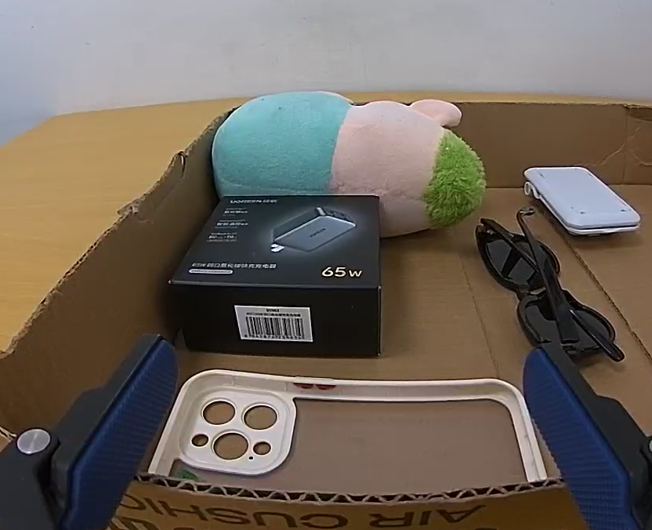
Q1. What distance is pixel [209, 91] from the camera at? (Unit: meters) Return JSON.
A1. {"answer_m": 0.814}

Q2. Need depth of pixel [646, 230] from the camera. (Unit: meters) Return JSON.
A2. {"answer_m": 0.326}

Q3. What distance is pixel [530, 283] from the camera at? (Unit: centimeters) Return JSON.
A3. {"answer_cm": 26.2}

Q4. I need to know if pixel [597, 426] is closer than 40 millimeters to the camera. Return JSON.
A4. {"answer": false}

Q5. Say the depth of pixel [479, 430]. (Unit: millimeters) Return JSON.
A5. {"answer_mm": 192}

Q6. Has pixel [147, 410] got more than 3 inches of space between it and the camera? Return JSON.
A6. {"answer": true}

